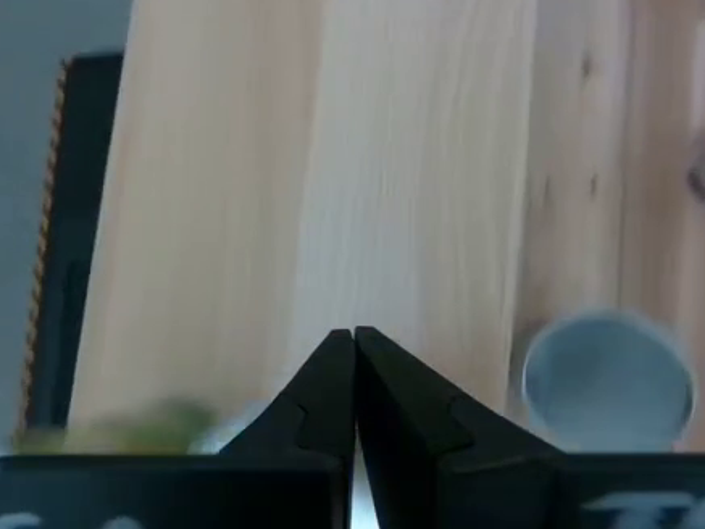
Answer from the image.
### Depth to pixel (704, 165), please.
30.5 cm

### I want to know how far pixel (518, 26) is from the camera.
21.5 cm

### From the viewpoint of this shot, is pixel (63, 10) under 100 cm away? Return a boolean.
false

### Tell me how far into the scene pixel (678, 302) sits, measured from the camera.
32.4 cm

### Distance of pixel (381, 41) from the lens?
22.8 cm

